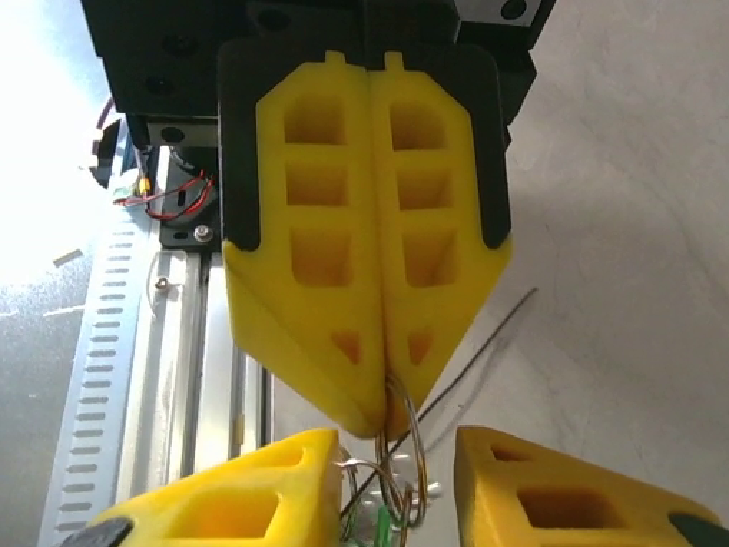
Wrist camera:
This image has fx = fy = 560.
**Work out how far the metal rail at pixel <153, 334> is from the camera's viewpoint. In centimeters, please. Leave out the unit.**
41.4

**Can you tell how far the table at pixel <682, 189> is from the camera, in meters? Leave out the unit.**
0.496

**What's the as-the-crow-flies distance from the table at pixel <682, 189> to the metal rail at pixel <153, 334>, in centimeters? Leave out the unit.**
46.5

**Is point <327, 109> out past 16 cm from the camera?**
no

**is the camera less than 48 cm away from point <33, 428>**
yes

